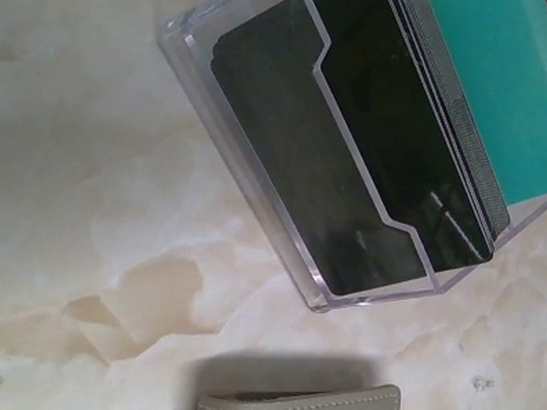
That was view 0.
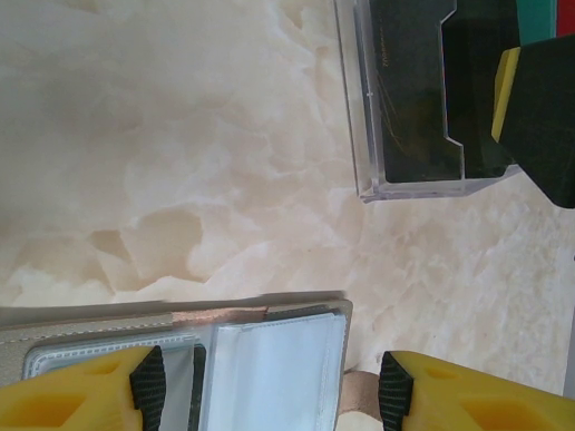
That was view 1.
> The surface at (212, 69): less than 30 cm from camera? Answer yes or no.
Yes
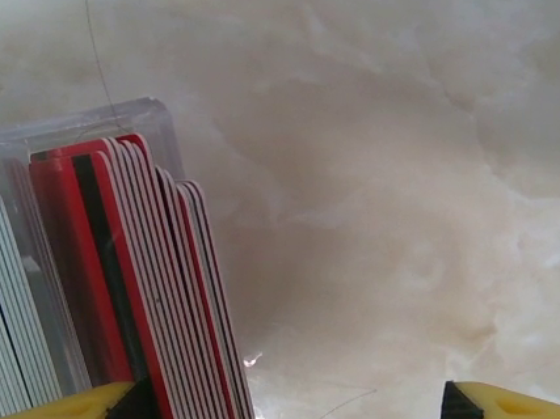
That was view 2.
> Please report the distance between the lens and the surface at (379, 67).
About 14.5 cm.
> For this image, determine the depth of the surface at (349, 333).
It's about 16.0 cm away.
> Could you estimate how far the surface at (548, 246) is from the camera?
Around 15.5 cm.
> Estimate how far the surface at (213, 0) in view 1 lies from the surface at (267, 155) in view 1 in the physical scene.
My estimate is 6.0 cm.
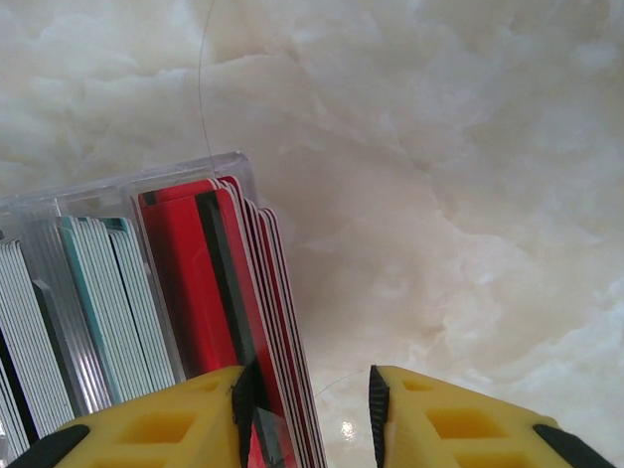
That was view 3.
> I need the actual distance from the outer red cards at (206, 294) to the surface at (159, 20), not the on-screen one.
I get 11.2 cm.
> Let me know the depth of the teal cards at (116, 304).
I'd say 9.6 cm.
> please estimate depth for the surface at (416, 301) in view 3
The surface at (416, 301) in view 3 sits about 16.9 cm away.
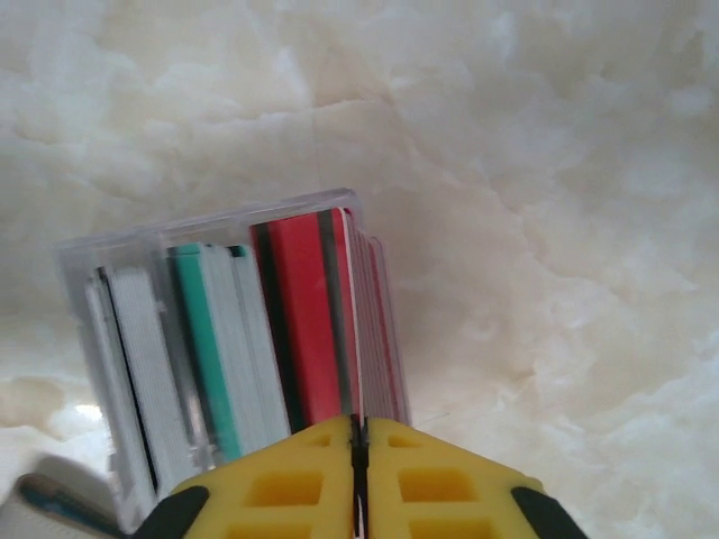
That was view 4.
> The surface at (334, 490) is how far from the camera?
6.3 cm, roughly.
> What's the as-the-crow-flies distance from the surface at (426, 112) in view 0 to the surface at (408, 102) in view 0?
Somewhere around 0.5 cm.
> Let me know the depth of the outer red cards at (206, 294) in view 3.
Depth: 9.4 cm.
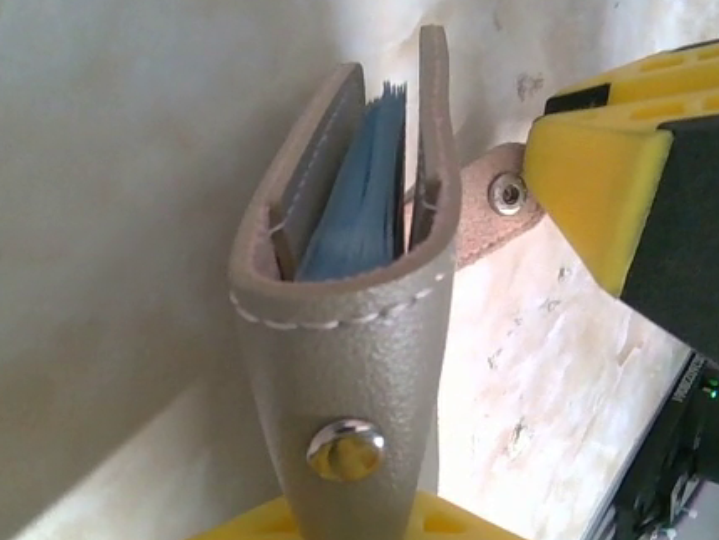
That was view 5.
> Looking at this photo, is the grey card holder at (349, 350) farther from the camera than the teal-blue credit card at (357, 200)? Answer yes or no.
No
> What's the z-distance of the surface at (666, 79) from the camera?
Estimated at 15.5 cm.
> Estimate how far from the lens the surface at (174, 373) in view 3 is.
Looks like 10.2 cm.
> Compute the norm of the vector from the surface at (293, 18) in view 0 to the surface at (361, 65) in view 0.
It comes to 2.2 cm.
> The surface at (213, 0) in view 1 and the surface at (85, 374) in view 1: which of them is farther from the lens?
the surface at (213, 0) in view 1
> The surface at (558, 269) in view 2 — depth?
Approximately 15.6 cm.
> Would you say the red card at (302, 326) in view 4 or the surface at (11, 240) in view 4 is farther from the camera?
The surface at (11, 240) in view 4 is deeper.
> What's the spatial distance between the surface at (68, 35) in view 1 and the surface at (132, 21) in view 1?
It comes to 2.1 cm.
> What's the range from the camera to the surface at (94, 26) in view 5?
Close to 8.7 cm.
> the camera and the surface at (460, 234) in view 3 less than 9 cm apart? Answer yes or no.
No
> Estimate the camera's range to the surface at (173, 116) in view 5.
I'd estimate 9.9 cm.
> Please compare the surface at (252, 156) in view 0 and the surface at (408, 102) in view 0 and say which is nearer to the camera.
The surface at (408, 102) in view 0, I think.
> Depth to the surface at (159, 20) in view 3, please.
The surface at (159, 20) in view 3 sits about 14.5 cm away.
